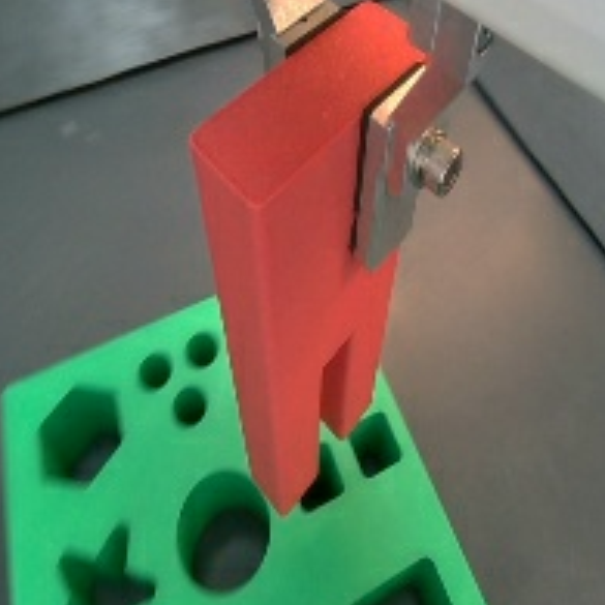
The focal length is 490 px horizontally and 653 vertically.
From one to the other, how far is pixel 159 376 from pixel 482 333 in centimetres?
24.9

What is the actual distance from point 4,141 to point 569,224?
0.553 metres

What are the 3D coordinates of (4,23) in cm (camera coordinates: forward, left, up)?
(53.2, 32.7, 23.0)

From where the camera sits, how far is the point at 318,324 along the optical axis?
0.492 feet

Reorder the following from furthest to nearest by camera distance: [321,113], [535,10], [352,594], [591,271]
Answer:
[591,271]
[352,594]
[321,113]
[535,10]

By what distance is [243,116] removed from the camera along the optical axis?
11.4 centimetres

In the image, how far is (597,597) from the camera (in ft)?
0.987

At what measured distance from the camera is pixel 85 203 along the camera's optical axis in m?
0.451

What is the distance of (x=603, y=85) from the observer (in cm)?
6.4

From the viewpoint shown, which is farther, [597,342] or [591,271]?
[591,271]

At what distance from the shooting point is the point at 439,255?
0.423 metres

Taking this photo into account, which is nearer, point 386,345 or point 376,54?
point 376,54

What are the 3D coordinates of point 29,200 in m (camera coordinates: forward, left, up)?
(0.453, 0.254, 0.072)

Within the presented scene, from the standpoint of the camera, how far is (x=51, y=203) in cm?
45.1

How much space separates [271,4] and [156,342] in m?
0.234

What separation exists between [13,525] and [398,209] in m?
0.259

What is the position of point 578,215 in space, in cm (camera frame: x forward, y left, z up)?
(44.5, -25.7, 6.1)

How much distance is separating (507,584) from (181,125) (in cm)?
41.9

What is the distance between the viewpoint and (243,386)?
6.49 inches

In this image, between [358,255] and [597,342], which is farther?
[597,342]

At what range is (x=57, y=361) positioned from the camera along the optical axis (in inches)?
14.81

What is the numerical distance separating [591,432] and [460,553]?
154 mm

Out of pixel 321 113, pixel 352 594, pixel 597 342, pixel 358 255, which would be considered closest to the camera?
pixel 321 113
